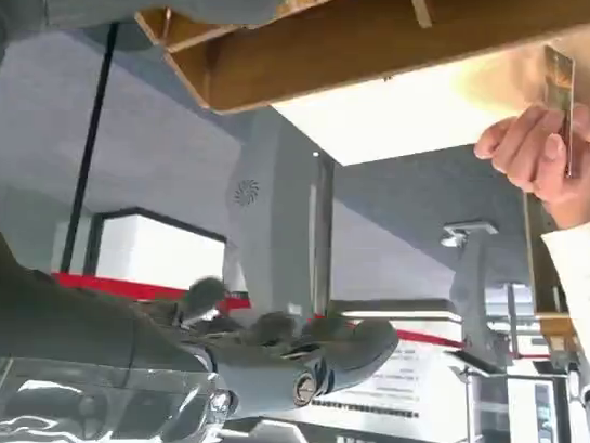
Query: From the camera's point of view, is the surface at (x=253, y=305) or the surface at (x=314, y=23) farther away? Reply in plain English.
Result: Between the surface at (x=314, y=23) and the surface at (x=253, y=305), the object deeper in the scene is the surface at (x=253, y=305).
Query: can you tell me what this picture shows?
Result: dark grey robot fingers reach in from the lower left of an indoor room, while a person's hand at the right holds a thin, flat item near a brown wooden-looking structure and a bright white panel.
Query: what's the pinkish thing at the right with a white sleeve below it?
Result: a person's hand
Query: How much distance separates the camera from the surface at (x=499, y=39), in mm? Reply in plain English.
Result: The photo places the surface at (x=499, y=39) at a depth of 154 millimetres.
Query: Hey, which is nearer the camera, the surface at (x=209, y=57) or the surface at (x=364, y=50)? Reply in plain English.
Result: Checking the surface at (x=209, y=57) against the surface at (x=364, y=50), the one with less depth is the surface at (x=364, y=50).
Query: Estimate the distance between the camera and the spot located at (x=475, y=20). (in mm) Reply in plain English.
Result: The camera sees the spot located at (x=475, y=20) at a depth of 160 millimetres.
